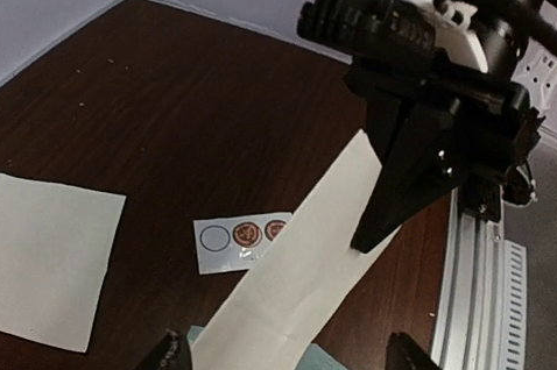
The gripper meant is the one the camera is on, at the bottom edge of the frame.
Centering the tool tip on the small white sticker strip at pixel (231, 243) calls for a sideways translation of 6.2 centimetres left.
Along the gripper's pointing direction, the small white sticker strip at pixel (231, 243) lies ahead of the fingertips by 27.3 centimetres.
